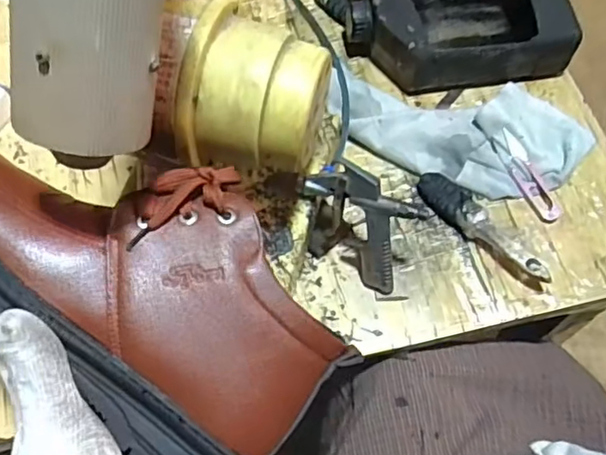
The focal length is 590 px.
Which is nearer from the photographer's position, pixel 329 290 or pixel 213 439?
pixel 213 439

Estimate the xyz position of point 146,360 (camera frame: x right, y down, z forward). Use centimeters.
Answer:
(-8.6, 7.3, 32.3)

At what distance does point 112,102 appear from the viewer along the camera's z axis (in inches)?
10.28

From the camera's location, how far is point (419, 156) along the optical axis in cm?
59.4

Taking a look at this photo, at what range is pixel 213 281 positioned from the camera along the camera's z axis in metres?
0.331

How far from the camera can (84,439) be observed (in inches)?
11.61

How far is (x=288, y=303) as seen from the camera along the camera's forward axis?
0.341 m

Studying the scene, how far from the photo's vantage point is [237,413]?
332 mm

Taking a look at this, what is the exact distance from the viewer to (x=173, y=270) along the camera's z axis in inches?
13.05

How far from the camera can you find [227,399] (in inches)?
12.94

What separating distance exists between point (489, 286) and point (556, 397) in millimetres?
110

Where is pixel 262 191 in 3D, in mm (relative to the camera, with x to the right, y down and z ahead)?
(-36, -31, 515)

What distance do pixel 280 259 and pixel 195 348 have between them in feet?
0.550

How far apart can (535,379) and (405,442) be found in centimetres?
13.5

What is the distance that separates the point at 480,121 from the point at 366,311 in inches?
9.45

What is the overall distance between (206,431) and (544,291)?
1.145 feet

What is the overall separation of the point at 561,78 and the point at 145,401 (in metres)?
0.554

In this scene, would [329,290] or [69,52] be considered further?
[329,290]

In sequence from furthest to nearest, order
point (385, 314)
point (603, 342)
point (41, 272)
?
point (603, 342)
point (385, 314)
point (41, 272)

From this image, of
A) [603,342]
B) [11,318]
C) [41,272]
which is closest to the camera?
[11,318]

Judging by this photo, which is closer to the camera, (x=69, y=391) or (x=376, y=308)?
(x=69, y=391)

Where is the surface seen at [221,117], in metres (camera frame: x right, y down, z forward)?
(-0.054, -0.073, 0.389)

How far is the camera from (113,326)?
1.052 ft
